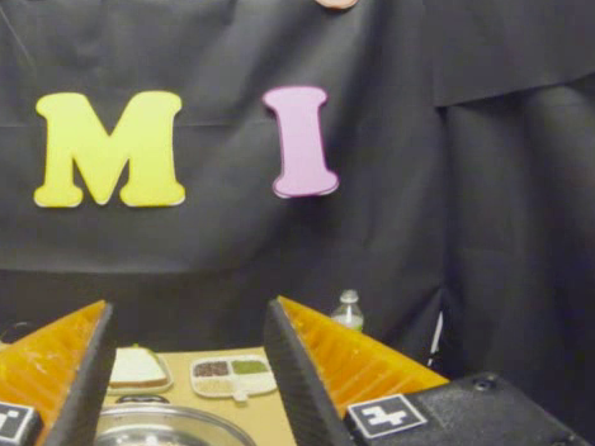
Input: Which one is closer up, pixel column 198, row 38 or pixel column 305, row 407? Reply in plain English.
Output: Pixel column 305, row 407 is the nearer one.
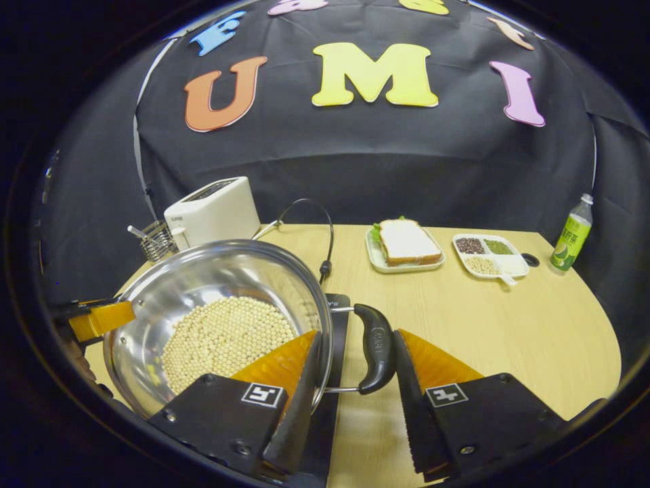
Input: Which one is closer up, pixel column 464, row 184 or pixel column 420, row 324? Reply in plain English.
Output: Pixel column 420, row 324 is the nearer one.
